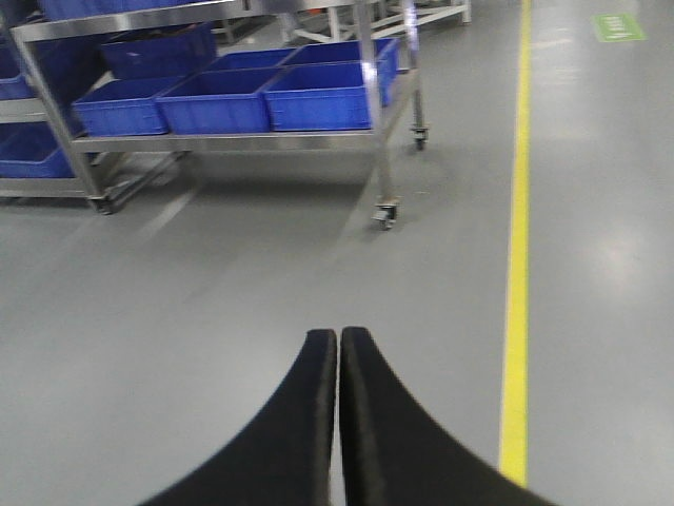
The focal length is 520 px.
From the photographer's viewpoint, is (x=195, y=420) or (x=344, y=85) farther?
(x=344, y=85)

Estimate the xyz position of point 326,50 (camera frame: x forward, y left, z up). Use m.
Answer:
(2.342, 0.040, 0.833)

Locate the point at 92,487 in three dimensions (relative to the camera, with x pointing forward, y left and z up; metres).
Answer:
(1.272, 0.590, -0.610)

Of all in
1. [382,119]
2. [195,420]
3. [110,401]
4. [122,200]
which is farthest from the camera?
[122,200]

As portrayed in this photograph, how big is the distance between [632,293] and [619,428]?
49.5cm

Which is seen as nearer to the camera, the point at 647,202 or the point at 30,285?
the point at 647,202

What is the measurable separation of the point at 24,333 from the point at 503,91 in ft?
8.905

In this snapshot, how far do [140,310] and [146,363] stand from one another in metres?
0.287

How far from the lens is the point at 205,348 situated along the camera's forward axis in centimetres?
162.5

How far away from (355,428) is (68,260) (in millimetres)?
2428

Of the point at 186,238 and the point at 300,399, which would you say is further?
the point at 186,238

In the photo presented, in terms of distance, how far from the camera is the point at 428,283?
5.653 ft

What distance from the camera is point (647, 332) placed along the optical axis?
4.626ft

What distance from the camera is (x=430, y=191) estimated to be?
2240mm

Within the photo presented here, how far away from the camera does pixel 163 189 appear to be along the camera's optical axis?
2.692m

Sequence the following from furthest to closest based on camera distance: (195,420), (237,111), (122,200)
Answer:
(122,200) → (237,111) → (195,420)

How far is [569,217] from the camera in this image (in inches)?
75.44

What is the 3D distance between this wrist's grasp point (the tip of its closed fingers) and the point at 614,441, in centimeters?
128.7

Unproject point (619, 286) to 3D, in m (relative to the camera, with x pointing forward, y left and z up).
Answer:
(1.577, -0.852, -0.151)

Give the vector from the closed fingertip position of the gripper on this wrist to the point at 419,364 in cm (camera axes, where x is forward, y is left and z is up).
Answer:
(131.6, -23.0, -32.4)

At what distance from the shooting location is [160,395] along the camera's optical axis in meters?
1.489

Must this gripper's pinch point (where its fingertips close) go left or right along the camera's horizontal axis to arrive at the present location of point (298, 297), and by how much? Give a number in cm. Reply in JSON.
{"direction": "left", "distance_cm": 12.7}

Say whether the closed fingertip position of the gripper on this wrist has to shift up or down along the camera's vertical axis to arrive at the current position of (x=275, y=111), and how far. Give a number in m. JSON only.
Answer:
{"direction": "up", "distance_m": 0.512}

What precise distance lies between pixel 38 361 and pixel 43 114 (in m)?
1.187

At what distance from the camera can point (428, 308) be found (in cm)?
162.1

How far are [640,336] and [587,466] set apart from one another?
17.69 inches

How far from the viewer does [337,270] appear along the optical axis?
185.8 cm
